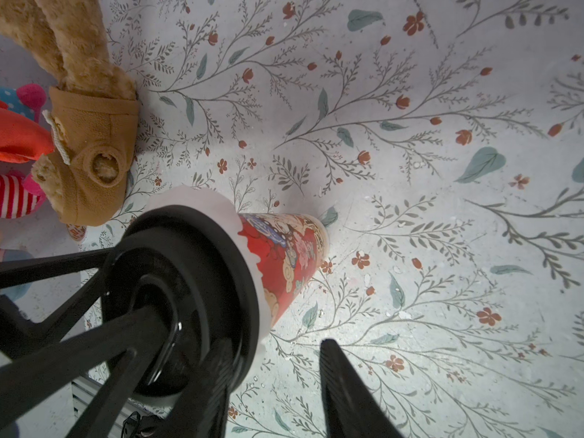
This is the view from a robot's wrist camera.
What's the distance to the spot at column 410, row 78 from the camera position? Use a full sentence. In camera coordinates, the spot at column 410, row 78 has a depth of 22 cm.
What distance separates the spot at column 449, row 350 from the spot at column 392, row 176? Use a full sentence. The estimated distance from the spot at column 392, row 176 to the spot at column 449, row 350 is 15 cm.
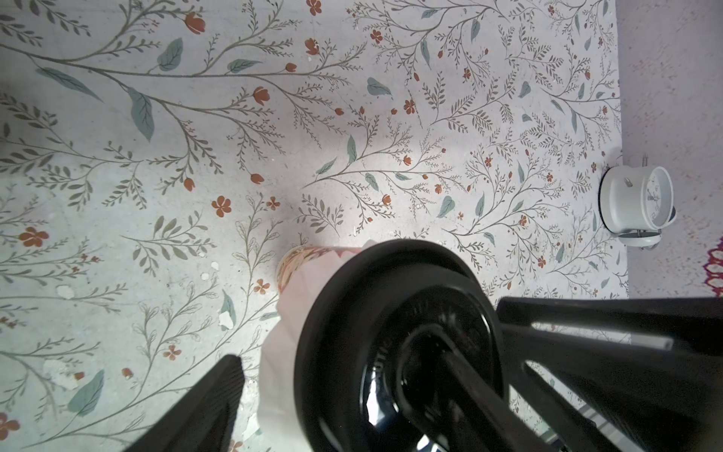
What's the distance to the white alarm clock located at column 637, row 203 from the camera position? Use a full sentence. In camera coordinates, the white alarm clock located at column 637, row 203 has a depth of 38 cm.
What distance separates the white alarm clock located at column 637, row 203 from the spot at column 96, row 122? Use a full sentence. The estimated distance from the spot at column 96, row 122 to the white alarm clock located at column 637, row 203 is 66 cm.
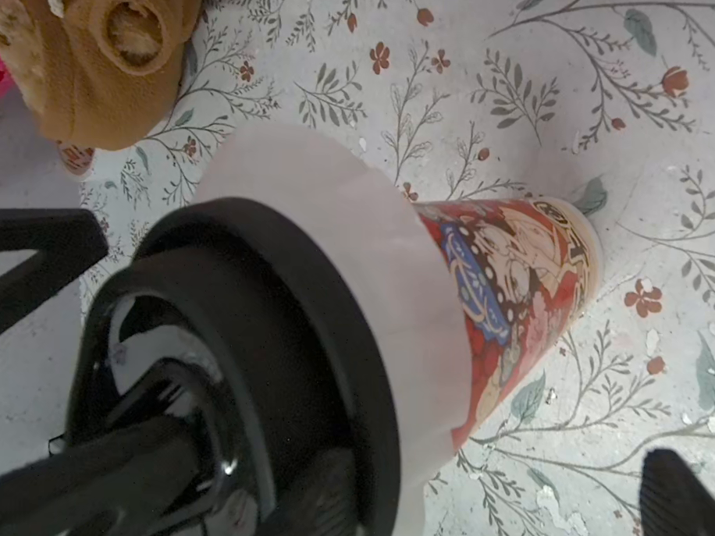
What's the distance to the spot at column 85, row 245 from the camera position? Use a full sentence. In camera coordinates, the spot at column 85, row 245 has a depth of 19 cm.
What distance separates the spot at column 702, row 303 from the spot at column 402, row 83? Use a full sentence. The estimated distance from the spot at column 402, row 83 to the spot at column 702, row 303 is 20 cm.
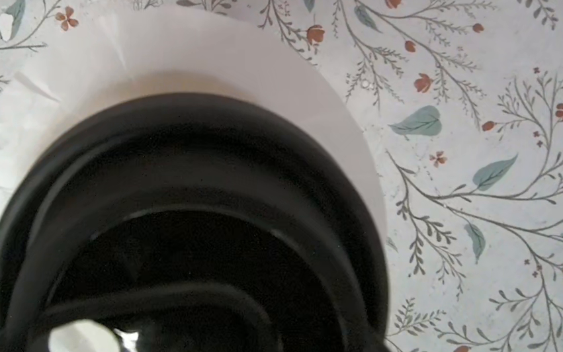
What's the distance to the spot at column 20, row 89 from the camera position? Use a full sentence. In camera coordinates, the spot at column 20, row 89 has a depth of 11 cm.
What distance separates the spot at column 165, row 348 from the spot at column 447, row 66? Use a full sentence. The estimated distance from the spot at column 447, row 66 to the spot at column 165, row 348 is 28 cm.
